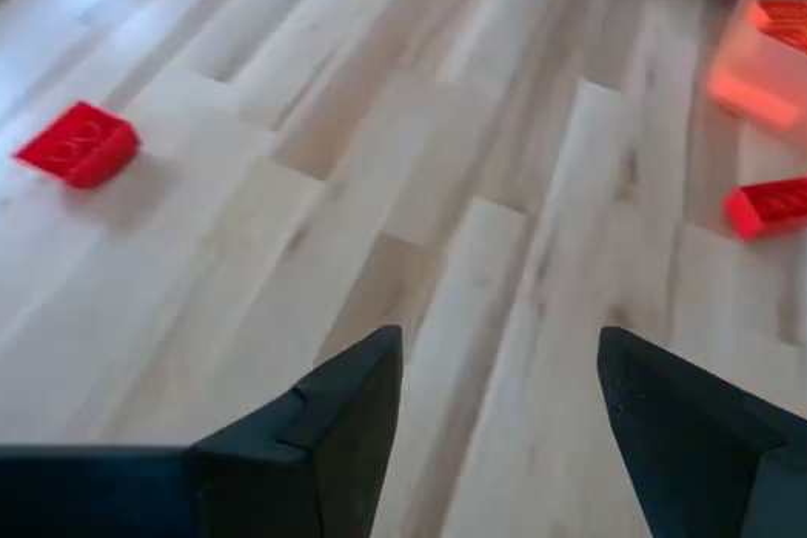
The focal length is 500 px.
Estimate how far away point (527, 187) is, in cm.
33.0
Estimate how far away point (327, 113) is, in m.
0.330
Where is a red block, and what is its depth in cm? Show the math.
Location: (85, 147)
Edge pixels: (52, 175), (119, 118)
Apparent span = sqrt((119 - 52)^2 + (175 - 118)^2) = 88 px
Physical span ≈ 4.5 cm
Depth = focal length * physical span / apparent span = 500 * 4.5 / 88 = 25.6 cm
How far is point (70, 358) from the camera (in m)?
0.234
